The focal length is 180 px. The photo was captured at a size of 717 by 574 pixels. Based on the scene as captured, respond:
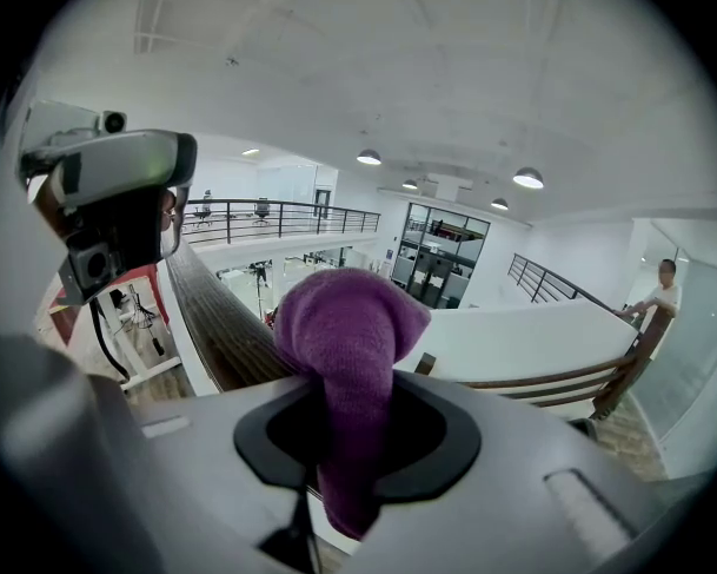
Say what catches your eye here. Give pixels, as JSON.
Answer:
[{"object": "cloth", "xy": [346, 329]}]

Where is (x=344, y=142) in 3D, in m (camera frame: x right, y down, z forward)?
(-0.403, -3.976, 4.041)

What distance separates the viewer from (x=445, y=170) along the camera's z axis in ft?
15.96

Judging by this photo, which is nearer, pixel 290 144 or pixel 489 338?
pixel 489 338

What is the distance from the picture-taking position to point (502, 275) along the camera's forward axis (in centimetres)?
543.8

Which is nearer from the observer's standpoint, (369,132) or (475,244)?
(369,132)

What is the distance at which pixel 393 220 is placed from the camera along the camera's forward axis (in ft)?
23.91

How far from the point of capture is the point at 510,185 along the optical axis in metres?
3.90

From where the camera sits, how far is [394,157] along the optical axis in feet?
16.70

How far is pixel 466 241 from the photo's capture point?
6132 mm

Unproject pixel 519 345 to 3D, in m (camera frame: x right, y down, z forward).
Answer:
(1.331, 0.498, 1.126)

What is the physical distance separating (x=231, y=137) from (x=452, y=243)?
7.46 metres

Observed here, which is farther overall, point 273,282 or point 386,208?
point 386,208

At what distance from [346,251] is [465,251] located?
566.6cm

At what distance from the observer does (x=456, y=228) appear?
623.7 cm

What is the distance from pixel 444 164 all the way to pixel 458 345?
5.56 meters

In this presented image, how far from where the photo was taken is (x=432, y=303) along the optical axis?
7558mm

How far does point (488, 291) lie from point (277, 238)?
7238mm
